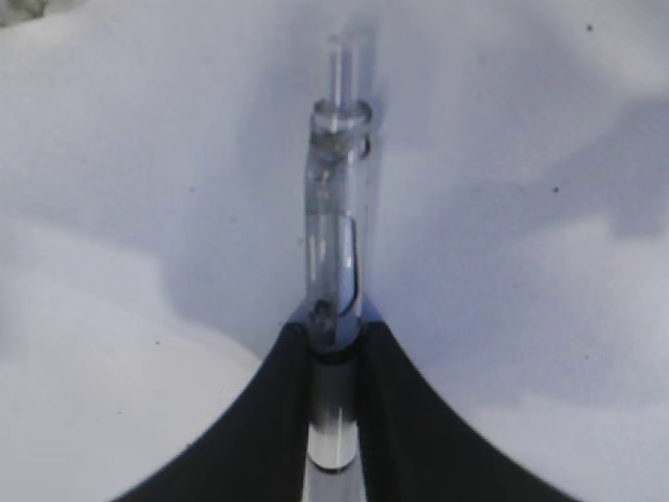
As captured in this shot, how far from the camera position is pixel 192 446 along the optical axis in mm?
73

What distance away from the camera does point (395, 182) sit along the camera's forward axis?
0.103m

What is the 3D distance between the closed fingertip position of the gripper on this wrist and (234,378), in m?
0.026

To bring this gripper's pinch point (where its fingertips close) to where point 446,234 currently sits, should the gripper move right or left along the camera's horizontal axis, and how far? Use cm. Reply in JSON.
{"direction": "right", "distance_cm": 2.4}

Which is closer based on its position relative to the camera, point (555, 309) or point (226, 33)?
point (226, 33)

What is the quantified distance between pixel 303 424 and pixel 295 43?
0.070 meters

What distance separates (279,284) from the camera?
113 mm

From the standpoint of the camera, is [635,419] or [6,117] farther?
[635,419]

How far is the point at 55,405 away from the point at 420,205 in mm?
104

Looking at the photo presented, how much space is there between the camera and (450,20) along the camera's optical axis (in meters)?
0.090

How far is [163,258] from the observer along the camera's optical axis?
11.1 cm

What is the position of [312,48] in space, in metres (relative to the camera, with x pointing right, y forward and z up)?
(-0.004, 0.092, 0.033)

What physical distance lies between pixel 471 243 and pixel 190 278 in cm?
6.1

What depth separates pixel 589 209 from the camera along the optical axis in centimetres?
10.4

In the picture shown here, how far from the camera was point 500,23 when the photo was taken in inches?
3.54

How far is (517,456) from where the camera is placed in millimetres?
132

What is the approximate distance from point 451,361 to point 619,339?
3.8cm

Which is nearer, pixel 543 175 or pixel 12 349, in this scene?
pixel 543 175

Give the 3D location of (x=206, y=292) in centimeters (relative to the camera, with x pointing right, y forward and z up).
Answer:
(-2.9, 11.5, -1.4)

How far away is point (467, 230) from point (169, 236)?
2.47 inches

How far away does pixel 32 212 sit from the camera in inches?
4.23

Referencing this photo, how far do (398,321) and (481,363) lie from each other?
0.074ft

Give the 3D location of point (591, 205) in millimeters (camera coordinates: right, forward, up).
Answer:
(51, 103, 5)

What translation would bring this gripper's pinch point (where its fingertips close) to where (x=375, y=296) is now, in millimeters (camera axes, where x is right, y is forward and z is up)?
(10, -7, 11)

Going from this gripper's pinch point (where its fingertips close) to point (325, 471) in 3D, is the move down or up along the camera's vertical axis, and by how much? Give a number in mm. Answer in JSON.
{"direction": "down", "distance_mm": 33}
